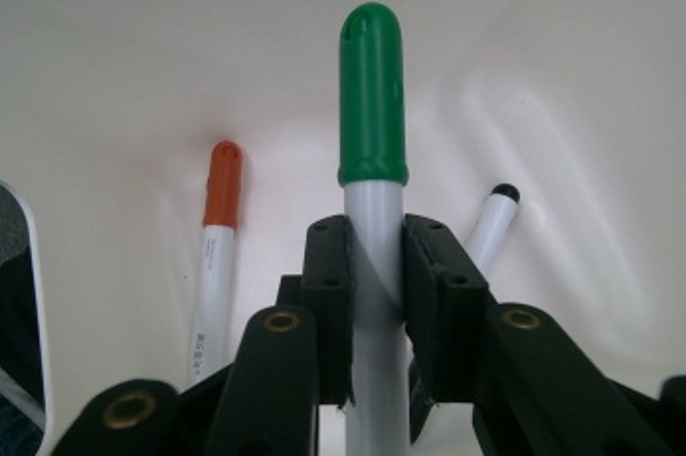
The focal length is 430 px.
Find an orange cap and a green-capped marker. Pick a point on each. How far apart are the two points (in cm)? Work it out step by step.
Orange cap: pixel (226, 160), depth: about 21.7 cm
Green-capped marker: pixel (370, 151), depth: about 9.5 cm
Difference across the image: about 6.5 cm
Depth difference = 21.7 - 9.5 = 12.2 cm
Total distance = sqrt(difference across the image^2 + depth difference^2) = sqrt(6.5^2 + 12.2^2) = 13.8 cm
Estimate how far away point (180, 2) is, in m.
0.143
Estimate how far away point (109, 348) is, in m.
0.166
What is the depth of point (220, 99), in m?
0.191
